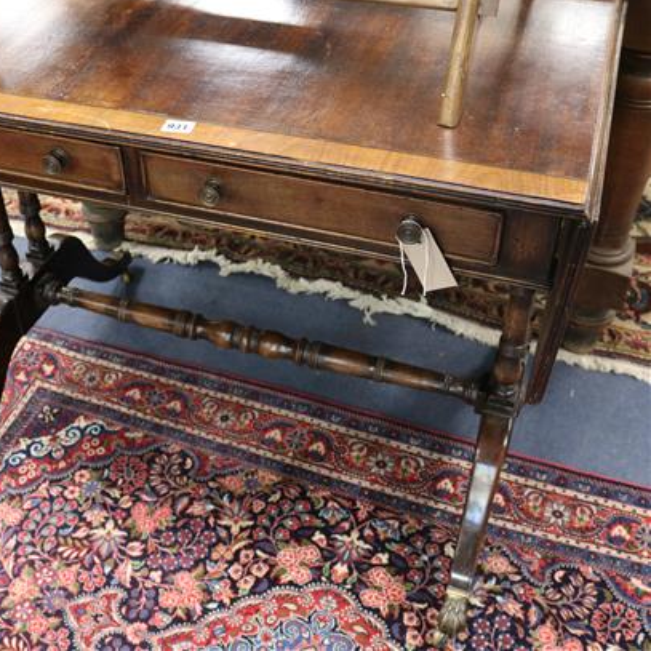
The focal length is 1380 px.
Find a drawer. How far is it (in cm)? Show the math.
Location: (317, 207)
Edge pixels: (144, 175), (499, 235)
Span in the image = √((499 - 144)² + (235 - 175)²) = 360 px
True span ≈ 37.8 cm
Distance from the camera = focal length · true span / span in the image = 1380 · 37.8 / 360 = 144.9 cm
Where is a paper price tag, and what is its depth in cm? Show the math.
Location: (429, 264)
Edge pixels: (423, 229), (443, 288)
Span in the image = √((443 - 423)² + (288 - 229)²) = 62 px
True span ≈ 6.5 cm
Distance from the camera = focal length · true span / span in the image = 1380 · 6.5 / 62 = 144.7 cm
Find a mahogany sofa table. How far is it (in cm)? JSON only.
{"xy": [235, 160], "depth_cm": 141.2}
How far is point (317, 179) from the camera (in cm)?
141.5
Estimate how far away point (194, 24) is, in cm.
161.5
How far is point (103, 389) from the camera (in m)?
2.089
